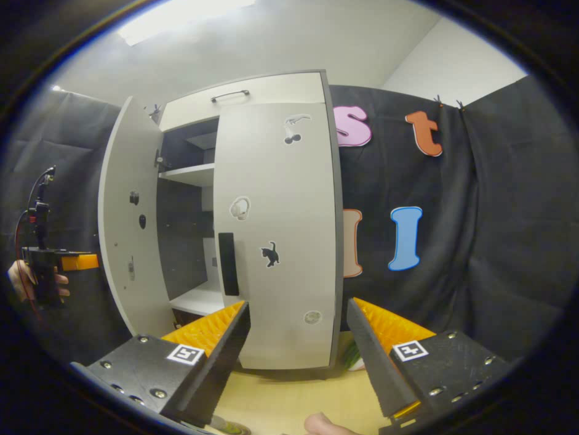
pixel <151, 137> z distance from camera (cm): 42.1
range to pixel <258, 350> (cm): 41.7
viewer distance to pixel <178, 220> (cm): 59.9
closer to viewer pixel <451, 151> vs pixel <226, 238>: pixel <226, 238>
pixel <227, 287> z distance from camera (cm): 38.1
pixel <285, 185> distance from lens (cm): 41.1
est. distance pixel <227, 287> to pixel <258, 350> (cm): 24.9
